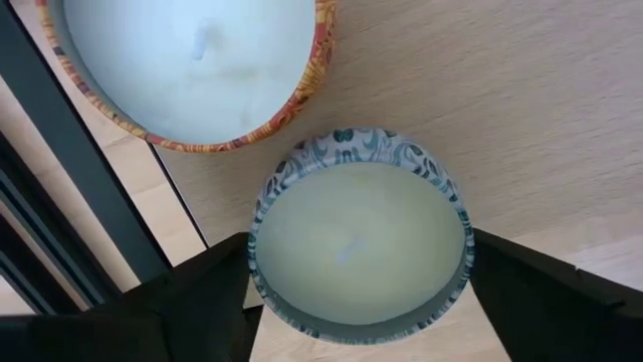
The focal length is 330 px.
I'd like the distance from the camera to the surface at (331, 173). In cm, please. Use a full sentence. From the lens, the surface at (331, 173) is about 9 centimeters away.
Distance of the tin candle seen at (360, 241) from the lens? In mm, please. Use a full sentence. From the viewpoint of this photo, the tin candle seen at (360, 241) is 97 millimeters away.
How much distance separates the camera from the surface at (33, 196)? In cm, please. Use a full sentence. The estimated depth of the surface at (33, 196) from the camera is 28 centimeters.
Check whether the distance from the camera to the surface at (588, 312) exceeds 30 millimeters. Yes
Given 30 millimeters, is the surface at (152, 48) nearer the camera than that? No
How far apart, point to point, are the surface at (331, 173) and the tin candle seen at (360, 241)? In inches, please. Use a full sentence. The 3D distance between the surface at (331, 173) and the tin candle seen at (360, 241) comes to 1 inch.
